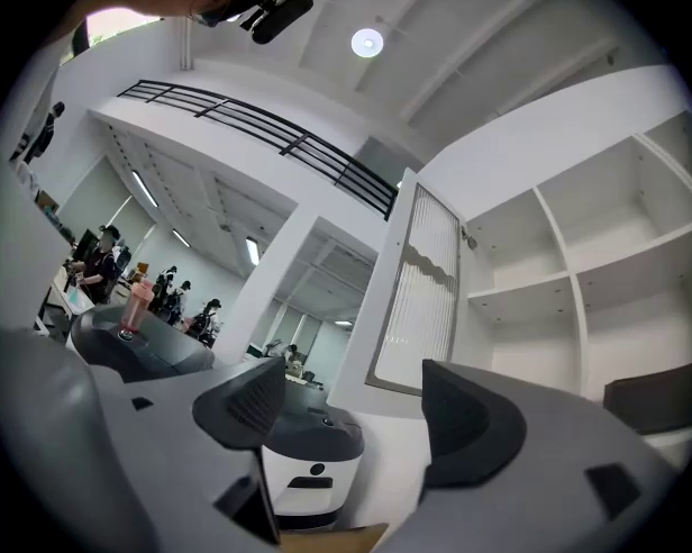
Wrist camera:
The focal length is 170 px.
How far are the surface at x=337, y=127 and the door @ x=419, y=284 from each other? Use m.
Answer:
Straight line: 3.69m.
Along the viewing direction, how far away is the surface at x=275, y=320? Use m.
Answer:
Looks like 6.14m.
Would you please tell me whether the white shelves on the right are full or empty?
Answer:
They look empty.
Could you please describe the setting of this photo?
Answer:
It is a bright, white-walled indoor workspace with people in the background and an upper level above.
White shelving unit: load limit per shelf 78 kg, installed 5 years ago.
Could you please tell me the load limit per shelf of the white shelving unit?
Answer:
The load limit per shelf is 78 kg.
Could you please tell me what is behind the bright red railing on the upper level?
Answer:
The railing is black, not red.
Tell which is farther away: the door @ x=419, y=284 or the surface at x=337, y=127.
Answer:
Looks like the surface at x=337, y=127.
